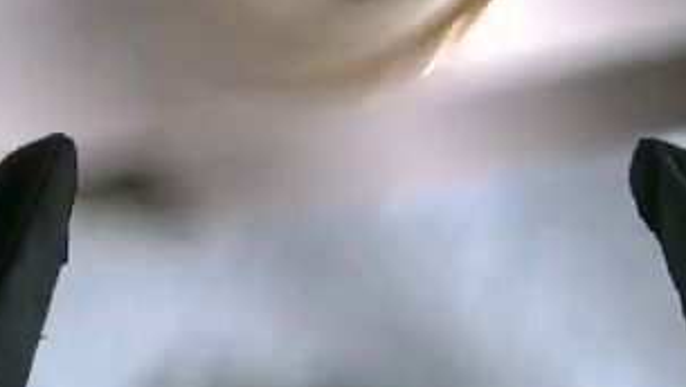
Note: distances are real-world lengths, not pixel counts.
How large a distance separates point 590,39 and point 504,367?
456 millimetres

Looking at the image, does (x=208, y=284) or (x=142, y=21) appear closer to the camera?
(x=142, y=21)

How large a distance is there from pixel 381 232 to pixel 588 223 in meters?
0.18

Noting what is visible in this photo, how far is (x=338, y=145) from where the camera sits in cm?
56.3

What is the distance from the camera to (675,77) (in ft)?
1.66

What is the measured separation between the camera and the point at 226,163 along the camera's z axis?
585 millimetres

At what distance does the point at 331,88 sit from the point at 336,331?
17.77 inches

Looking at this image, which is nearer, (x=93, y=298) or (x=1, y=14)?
(x=1, y=14)

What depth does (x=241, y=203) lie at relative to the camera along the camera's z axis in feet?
1.90

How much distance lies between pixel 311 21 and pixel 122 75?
0.281ft

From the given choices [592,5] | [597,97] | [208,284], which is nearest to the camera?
[592,5]

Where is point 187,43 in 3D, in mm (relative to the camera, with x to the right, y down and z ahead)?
(-66, -63, 307)

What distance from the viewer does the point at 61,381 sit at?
0.77 meters

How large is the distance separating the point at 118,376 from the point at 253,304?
16.6cm

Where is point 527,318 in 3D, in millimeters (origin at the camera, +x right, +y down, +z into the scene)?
(162, 110, 669)

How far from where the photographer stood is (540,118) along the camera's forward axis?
532 mm

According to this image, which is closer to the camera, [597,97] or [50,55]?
[50,55]

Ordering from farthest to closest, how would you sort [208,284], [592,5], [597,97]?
1. [208,284]
2. [597,97]
3. [592,5]

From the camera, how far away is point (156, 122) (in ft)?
1.01

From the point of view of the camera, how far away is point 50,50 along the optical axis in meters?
0.32

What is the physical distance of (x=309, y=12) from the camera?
29.6cm

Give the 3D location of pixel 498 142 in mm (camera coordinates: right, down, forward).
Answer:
(110, -37, 539)

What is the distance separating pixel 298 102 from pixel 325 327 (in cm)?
44.7
